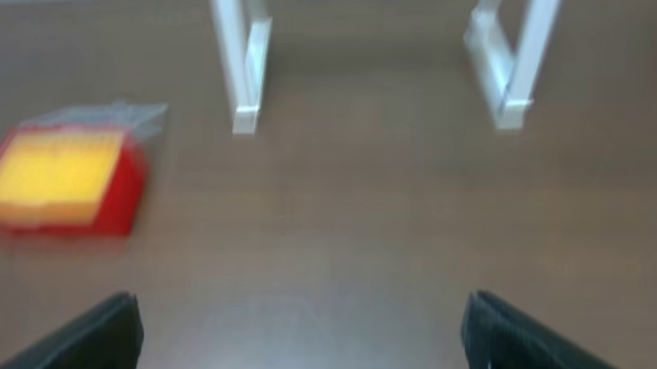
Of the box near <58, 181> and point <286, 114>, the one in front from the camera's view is the box near <58, 181>.
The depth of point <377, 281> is 0.343 m.
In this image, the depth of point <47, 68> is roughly 0.508 m.
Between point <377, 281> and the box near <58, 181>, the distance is 0.280 m.
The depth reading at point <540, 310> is 0.328 m.
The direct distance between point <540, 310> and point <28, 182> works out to 0.428 m.
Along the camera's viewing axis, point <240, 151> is 0.423 m out.
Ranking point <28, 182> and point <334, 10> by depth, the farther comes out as point <334, 10>.
